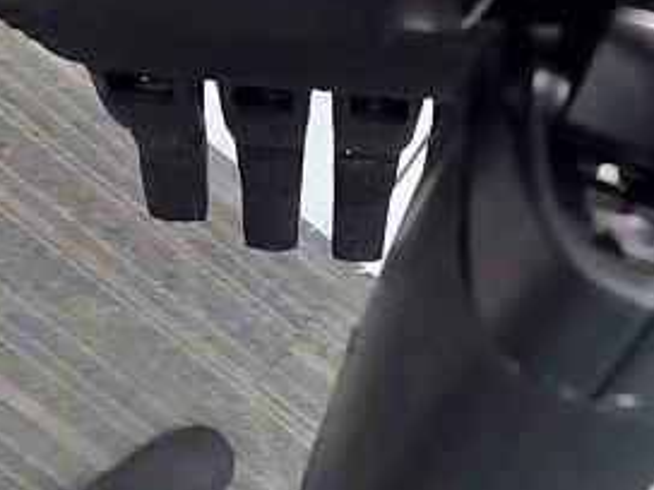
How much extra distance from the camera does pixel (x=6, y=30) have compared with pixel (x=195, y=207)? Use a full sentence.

From the camera, pixel (x=6, y=30) is more distant than pixel (x=195, y=207) by 55.7 cm.

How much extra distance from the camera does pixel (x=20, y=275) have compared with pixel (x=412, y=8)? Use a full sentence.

From the camera, pixel (x=20, y=275) is more distant than pixel (x=412, y=8) by 58.7 cm.

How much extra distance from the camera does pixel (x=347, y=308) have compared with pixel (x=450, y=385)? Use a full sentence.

From the camera, pixel (x=347, y=308) is more distant than pixel (x=450, y=385) by 63.5 cm.

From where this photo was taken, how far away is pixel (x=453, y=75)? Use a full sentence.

From the viewpoint of this photo, pixel (x=453, y=75) is 7.2 cm away.

